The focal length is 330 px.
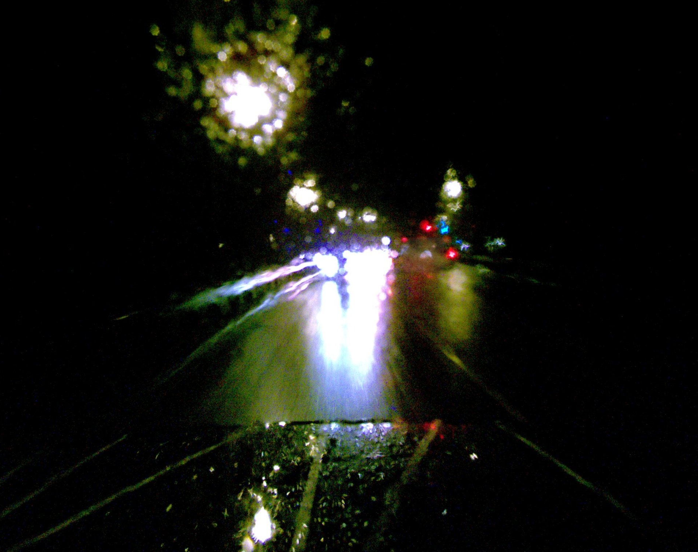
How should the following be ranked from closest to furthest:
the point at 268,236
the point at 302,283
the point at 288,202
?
the point at 302,283 < the point at 268,236 < the point at 288,202

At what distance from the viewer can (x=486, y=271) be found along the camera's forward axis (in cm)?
2006

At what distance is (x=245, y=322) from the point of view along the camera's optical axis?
25.1ft

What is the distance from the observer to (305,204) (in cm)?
4063

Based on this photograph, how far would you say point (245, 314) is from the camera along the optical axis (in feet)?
27.7

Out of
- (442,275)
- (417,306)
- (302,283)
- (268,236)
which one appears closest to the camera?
(417,306)

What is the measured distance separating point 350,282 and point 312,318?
882 cm

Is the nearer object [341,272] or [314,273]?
[341,272]

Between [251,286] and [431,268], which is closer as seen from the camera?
[251,286]

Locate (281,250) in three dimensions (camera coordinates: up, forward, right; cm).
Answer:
(218, 2790, -571)

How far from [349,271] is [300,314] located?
8670 mm

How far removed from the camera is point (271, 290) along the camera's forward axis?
13.3 m

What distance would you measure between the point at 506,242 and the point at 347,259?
108ft

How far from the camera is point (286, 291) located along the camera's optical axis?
506 inches

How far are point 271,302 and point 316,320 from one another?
295 centimetres

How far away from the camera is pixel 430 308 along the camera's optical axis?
901cm

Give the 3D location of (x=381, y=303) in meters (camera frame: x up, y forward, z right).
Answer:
(-0.80, 9.97, 0.95)

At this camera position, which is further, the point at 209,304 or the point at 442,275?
the point at 442,275

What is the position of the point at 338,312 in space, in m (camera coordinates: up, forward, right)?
(-0.95, 8.82, -0.28)

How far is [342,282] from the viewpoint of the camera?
17059 mm

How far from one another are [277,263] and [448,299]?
16.2 meters

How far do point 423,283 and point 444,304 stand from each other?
5.44 metres

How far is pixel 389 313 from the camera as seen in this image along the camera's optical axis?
8.53 metres
